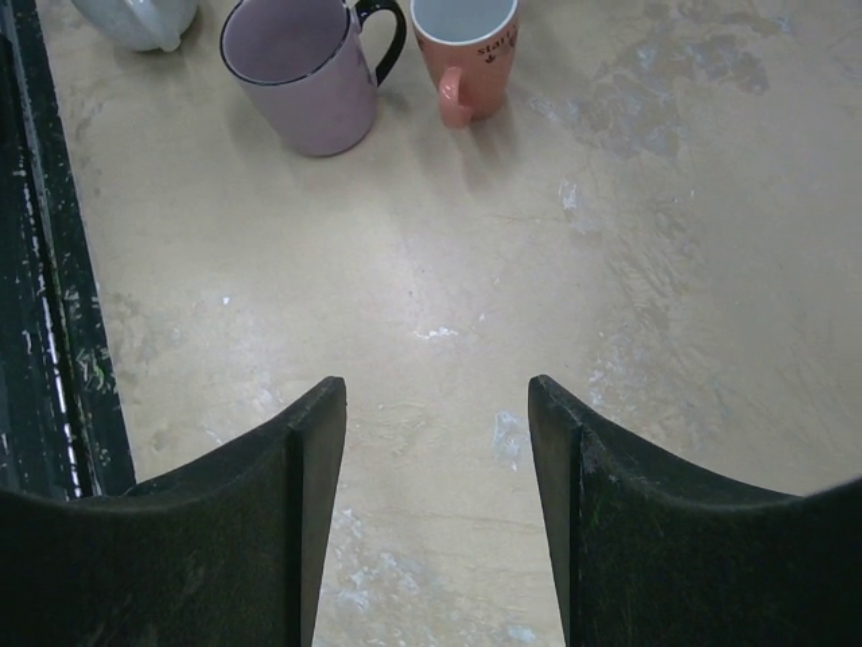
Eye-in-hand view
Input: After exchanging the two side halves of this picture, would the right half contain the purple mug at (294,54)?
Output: Yes
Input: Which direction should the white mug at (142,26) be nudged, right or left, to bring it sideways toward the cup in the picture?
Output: Right
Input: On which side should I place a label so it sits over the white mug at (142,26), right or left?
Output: Left
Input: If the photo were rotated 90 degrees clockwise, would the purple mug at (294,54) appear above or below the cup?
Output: Above
